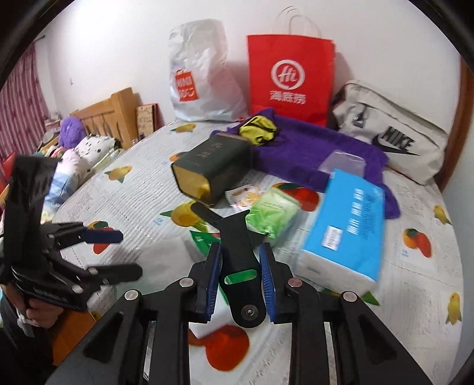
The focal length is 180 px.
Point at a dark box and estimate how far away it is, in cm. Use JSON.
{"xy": [208, 170], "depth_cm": 24.1}
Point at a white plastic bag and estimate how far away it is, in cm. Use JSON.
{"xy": [206, 91], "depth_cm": 42.9}
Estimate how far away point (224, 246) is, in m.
0.13
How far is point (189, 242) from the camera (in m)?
0.23
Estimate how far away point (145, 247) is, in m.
0.23
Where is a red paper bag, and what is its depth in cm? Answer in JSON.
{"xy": [292, 68], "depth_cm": 36.2}
